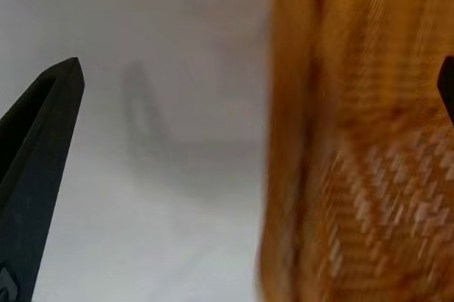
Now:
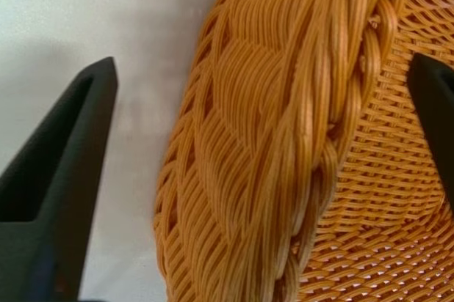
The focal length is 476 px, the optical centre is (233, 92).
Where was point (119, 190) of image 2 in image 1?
out of view
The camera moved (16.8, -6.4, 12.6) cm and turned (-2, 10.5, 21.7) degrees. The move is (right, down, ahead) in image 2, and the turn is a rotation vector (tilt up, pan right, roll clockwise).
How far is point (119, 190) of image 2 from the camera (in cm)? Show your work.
Match in image 1: out of view, so can't triangulate
Depth by eye ~ 17.4 cm
